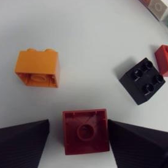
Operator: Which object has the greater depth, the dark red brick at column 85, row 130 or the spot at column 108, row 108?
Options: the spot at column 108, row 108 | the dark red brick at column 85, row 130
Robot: the spot at column 108, row 108
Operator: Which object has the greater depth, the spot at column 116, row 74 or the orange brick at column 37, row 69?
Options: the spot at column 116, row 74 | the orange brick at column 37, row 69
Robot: the spot at column 116, row 74
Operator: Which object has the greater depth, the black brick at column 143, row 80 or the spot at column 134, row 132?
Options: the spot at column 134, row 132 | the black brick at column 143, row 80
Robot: the black brick at column 143, row 80
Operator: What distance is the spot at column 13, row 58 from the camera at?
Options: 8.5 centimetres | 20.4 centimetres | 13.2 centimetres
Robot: 13.2 centimetres
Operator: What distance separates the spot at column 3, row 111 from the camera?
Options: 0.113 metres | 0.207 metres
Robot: 0.113 metres
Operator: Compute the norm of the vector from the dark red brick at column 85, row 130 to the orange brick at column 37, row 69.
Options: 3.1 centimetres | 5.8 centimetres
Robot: 5.8 centimetres
